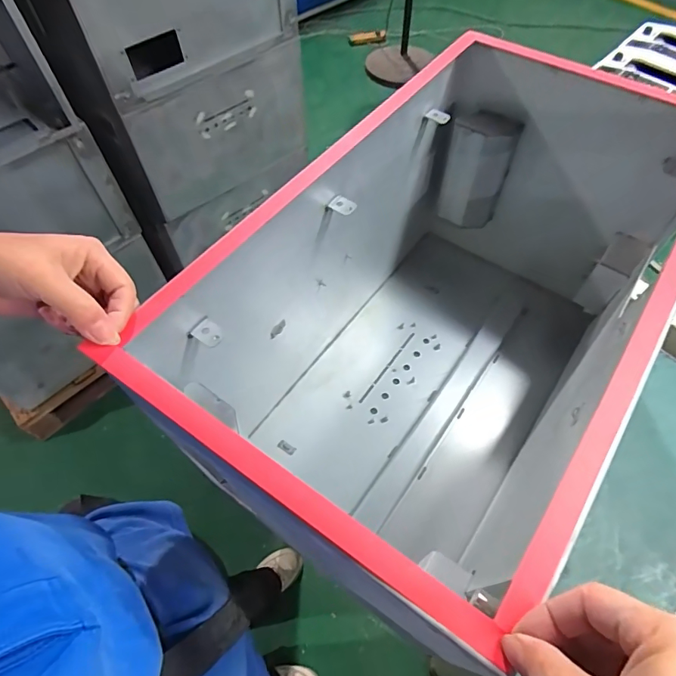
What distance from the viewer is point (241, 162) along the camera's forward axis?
130.5 cm

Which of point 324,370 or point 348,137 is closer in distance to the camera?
point 348,137

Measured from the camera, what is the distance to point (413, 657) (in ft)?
3.37

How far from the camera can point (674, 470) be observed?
555 mm

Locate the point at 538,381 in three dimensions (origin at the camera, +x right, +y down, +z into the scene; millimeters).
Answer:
(286, 63, 630)

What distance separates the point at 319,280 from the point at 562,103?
0.34 metres

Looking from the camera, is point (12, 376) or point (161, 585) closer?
point (161, 585)

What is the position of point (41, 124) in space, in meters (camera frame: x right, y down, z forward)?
(-0.610, -0.439, 0.953)

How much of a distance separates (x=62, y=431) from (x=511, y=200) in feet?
4.47

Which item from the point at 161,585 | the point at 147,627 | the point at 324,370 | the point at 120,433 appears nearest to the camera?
the point at 147,627

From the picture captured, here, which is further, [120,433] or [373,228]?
[120,433]

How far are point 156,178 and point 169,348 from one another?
912 millimetres

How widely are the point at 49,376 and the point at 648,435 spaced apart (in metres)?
1.43

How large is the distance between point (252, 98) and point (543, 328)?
98.9 cm

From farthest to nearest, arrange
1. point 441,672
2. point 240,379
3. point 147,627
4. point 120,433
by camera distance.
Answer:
point 120,433 → point 441,672 → point 240,379 → point 147,627

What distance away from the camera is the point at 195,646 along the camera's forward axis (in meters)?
0.35

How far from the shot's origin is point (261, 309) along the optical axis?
1.658ft

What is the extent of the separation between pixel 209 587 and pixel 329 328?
0.35 meters

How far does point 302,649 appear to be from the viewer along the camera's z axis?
1062 millimetres

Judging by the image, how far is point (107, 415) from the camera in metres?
1.39

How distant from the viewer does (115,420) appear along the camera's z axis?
1386 millimetres

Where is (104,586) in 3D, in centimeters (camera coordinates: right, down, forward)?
(-14.7, 15.7, 28.0)

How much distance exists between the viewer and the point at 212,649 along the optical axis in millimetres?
365
